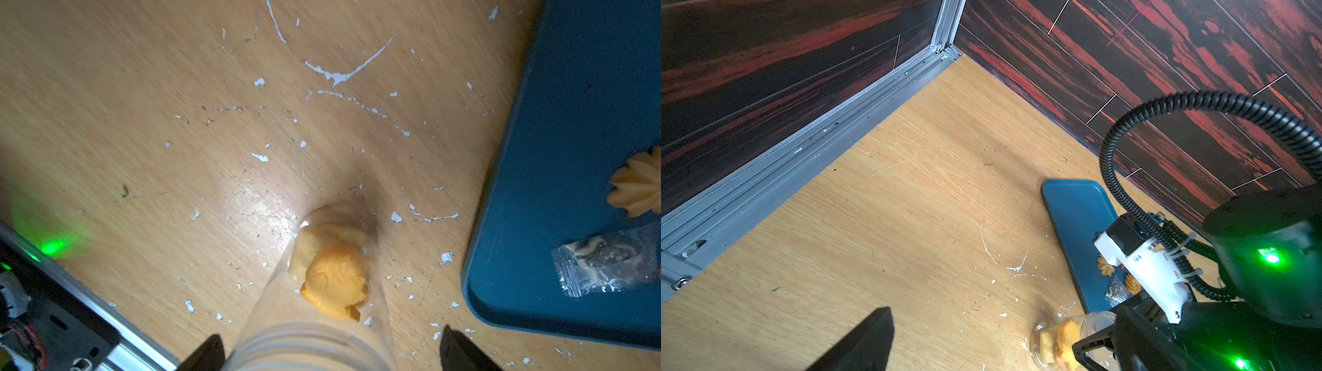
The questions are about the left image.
1. Tell me how far the end effector's fingertips are from the tray located at (586, 100).
Looks like 20.4 cm.
